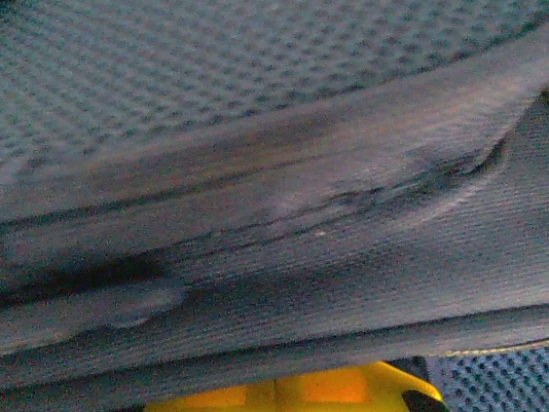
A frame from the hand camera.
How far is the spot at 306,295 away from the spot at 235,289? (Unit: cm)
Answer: 1.2 centimeters
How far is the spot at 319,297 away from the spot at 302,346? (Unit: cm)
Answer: 0.8 centimeters
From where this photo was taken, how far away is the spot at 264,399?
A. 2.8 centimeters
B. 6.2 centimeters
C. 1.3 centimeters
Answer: B. 6.2 centimeters
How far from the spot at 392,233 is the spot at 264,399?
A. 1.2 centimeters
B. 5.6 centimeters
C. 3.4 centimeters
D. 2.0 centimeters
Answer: C. 3.4 centimeters
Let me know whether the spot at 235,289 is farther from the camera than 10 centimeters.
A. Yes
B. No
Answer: B. No
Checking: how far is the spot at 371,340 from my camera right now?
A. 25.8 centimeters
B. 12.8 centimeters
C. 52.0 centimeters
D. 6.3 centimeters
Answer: D. 6.3 centimeters
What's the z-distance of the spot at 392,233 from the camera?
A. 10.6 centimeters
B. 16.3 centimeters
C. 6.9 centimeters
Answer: C. 6.9 centimeters
